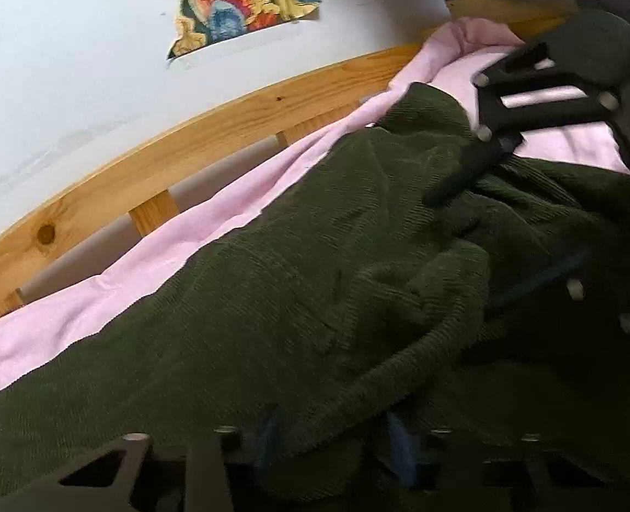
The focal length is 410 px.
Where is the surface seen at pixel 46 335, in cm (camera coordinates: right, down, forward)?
(-23.7, 6.1, 29.8)

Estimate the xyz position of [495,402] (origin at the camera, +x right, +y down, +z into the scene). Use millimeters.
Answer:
(87, 69, 174)

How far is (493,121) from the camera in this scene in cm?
17.0

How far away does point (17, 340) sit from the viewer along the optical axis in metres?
0.290

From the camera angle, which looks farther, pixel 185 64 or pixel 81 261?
pixel 185 64

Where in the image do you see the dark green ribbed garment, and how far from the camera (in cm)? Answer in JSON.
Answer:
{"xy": [247, 309], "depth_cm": 21.3}

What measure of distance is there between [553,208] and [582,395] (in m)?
0.147

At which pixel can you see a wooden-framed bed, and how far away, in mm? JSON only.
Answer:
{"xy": [121, 178], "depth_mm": 383}

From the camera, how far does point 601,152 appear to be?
0.279 m

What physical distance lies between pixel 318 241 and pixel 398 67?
40.7cm

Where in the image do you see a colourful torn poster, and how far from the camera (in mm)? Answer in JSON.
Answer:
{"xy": [236, 8], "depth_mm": 474}

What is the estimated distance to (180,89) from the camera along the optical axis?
457 millimetres

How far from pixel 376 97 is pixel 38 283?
44.7 cm

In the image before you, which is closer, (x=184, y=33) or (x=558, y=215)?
(x=558, y=215)

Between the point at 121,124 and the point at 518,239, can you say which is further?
the point at 121,124

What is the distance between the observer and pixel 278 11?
1.653ft

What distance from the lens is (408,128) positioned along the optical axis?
0.355 m

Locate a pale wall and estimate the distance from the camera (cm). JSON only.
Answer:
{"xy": [28, 74], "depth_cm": 35.6}

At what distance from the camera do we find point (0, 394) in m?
0.221

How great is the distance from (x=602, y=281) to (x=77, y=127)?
51.3 centimetres

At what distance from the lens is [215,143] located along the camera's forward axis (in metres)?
0.429
